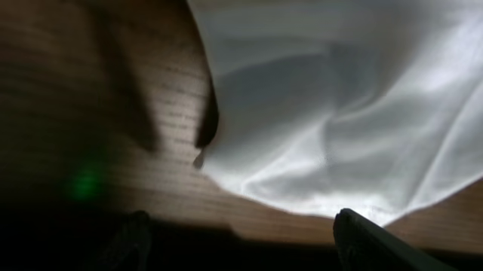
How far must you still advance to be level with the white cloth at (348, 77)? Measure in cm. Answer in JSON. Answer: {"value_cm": 2.6}
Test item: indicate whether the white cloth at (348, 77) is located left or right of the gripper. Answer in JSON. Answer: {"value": "right"}
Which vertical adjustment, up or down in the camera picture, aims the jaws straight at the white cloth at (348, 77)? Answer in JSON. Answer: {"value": "up"}
